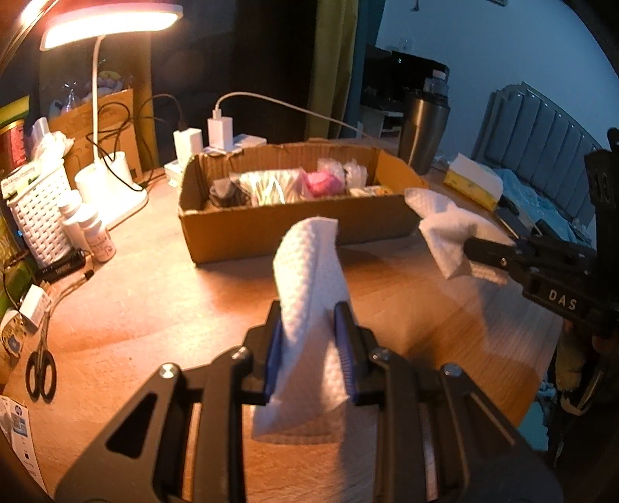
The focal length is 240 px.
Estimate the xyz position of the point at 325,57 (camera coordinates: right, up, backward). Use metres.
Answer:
(0.067, 0.734, -0.681)

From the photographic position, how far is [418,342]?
0.179m

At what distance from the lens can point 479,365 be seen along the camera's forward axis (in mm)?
159

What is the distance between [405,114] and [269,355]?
0.459m

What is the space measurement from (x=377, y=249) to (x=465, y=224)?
0.114 metres

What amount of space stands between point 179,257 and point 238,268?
68 mm

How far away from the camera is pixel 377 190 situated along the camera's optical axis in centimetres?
28.8

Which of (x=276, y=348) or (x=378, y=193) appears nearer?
(x=276, y=348)

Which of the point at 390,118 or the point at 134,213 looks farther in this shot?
the point at 390,118

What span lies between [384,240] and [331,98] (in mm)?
813

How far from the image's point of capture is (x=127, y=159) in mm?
291

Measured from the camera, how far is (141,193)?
0.928ft

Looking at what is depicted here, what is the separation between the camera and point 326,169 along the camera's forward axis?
0.284 m

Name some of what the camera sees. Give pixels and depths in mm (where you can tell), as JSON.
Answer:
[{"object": "lit desk lamp", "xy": [112, 23]}, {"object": "white basket", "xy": [39, 217]}, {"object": "folded white waffle-textured cloth", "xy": [310, 279], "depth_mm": 110}, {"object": "wooden table", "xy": [154, 310], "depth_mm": 175}, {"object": "open cardboard box", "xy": [264, 231], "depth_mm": 205}]

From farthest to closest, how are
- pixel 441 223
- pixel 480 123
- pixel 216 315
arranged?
pixel 480 123, pixel 216 315, pixel 441 223

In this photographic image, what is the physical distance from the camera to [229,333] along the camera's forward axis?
173mm

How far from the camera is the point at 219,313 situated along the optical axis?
18.5cm

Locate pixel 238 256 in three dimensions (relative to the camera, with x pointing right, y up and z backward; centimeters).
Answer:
(-6.7, -0.6, -22.5)
